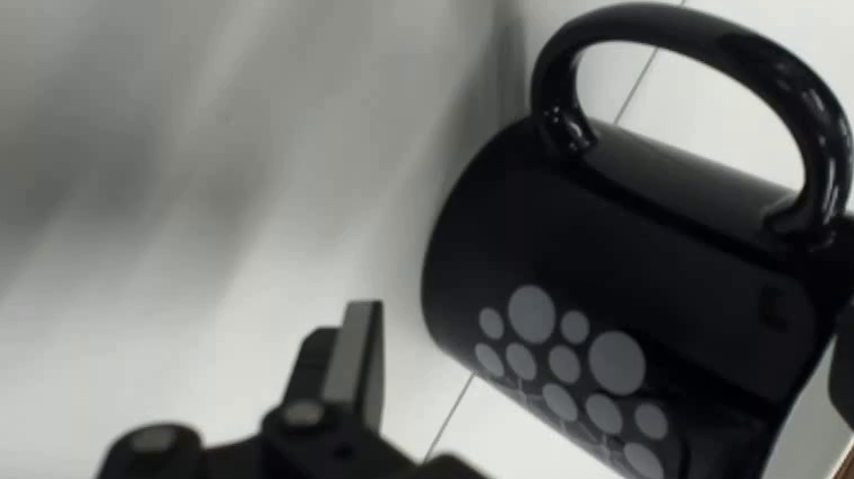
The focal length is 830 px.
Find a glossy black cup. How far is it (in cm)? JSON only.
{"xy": [639, 282], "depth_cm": 19.1}
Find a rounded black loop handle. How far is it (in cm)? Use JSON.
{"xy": [674, 28], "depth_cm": 17.4}
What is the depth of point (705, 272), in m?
0.184
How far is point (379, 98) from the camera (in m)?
0.187
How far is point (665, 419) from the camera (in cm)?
18.0
